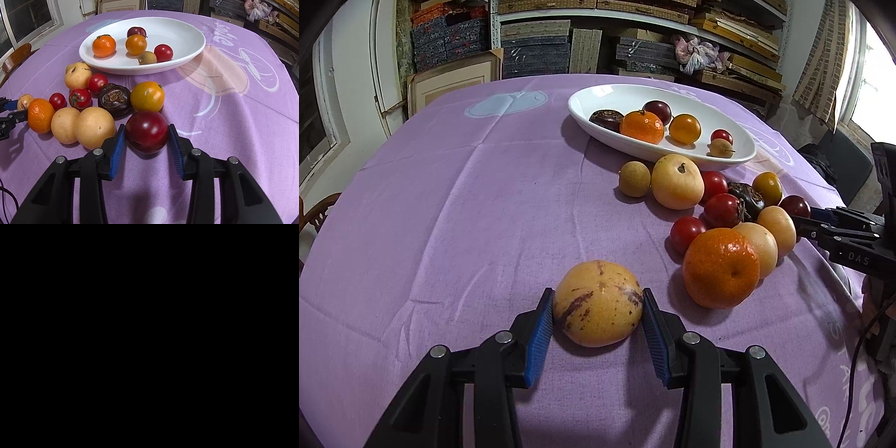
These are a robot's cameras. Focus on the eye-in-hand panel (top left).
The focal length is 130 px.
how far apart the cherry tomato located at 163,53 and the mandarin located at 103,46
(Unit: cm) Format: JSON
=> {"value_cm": 10.6}
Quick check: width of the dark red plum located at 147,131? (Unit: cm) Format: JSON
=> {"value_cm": 3.6}
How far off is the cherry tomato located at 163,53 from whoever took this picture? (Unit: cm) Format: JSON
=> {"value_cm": 18.8}
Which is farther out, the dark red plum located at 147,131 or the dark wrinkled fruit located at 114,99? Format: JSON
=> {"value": "dark wrinkled fruit"}
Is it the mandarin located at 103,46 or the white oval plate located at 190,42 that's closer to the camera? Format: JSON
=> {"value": "mandarin"}
